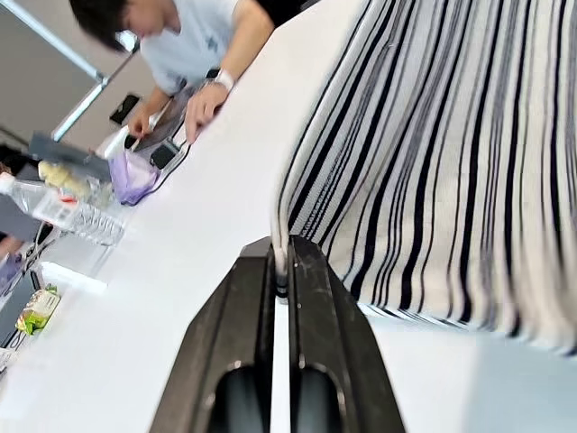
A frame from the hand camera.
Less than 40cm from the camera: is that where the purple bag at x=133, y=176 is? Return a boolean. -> false
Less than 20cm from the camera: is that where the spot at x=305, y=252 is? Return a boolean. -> true
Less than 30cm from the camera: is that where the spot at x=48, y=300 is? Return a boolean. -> false
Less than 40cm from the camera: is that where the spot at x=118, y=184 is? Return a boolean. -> false
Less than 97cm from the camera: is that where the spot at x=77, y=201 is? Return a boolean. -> true
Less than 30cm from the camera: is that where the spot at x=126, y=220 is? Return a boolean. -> false
